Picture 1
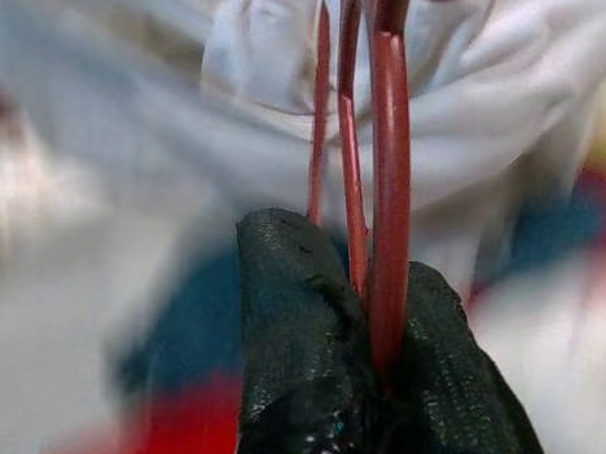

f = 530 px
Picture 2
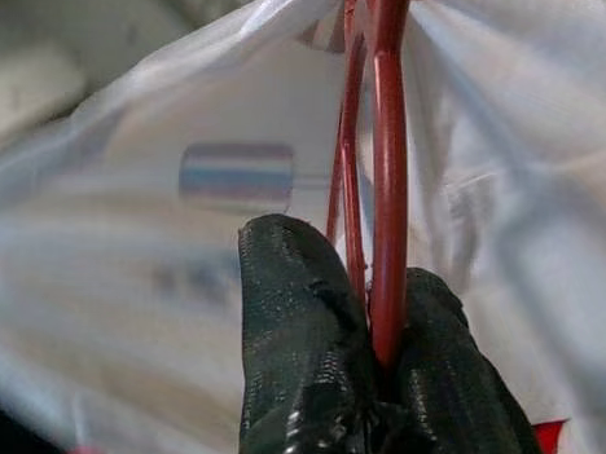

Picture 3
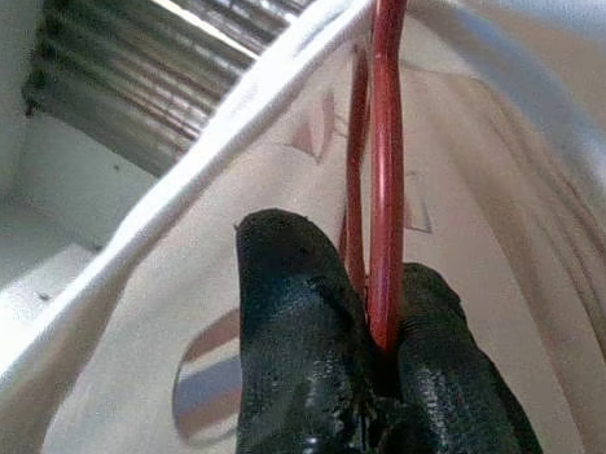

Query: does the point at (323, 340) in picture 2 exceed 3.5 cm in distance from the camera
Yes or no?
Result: yes
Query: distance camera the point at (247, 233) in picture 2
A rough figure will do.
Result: around 9 cm
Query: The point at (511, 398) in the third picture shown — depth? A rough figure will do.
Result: around 7 cm
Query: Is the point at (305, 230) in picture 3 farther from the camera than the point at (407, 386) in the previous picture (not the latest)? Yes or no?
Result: yes
